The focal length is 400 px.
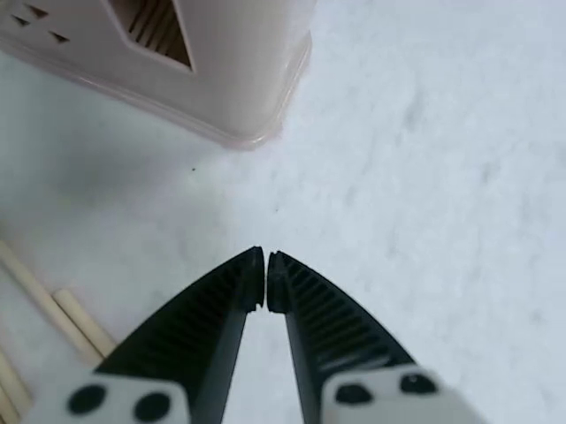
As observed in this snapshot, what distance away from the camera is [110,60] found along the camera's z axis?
151mm

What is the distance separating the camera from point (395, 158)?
0.196 metres

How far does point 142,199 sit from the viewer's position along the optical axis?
181 mm

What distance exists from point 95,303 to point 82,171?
5.8cm

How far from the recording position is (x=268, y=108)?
167 mm

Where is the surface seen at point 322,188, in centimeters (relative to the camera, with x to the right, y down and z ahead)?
(2.1, -0.8, 19.0)

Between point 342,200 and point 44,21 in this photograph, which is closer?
point 44,21

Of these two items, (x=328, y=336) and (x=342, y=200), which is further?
(x=342, y=200)

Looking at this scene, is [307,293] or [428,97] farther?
[428,97]

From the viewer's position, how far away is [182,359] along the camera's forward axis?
85 millimetres

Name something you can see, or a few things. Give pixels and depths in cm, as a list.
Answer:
- basket (222,71): 12.6 cm

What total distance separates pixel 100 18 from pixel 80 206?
88 millimetres

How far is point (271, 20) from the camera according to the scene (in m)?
0.104

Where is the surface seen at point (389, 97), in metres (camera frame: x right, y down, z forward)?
(0.055, -0.054, 0.200)

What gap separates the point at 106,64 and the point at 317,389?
5.57 inches

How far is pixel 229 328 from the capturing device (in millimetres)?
101

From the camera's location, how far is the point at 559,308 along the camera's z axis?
191 mm

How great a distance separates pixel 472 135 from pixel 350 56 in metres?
0.073
